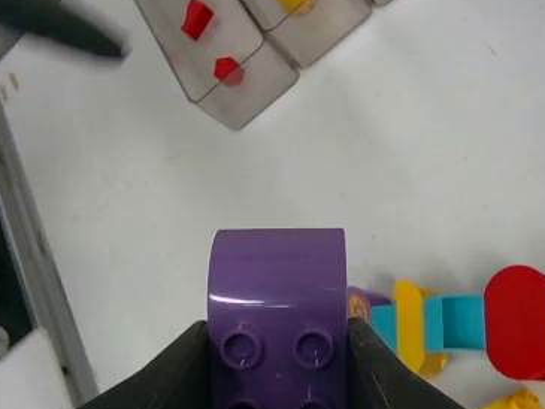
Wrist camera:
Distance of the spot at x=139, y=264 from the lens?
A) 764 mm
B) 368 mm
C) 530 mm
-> C
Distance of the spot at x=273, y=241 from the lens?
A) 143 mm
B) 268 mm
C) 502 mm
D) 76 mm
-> A
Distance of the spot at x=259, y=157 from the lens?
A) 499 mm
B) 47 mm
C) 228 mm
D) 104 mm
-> A
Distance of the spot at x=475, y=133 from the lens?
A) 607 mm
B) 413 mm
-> B
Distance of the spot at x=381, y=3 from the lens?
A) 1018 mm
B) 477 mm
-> B
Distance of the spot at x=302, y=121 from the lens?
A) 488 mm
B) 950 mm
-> A
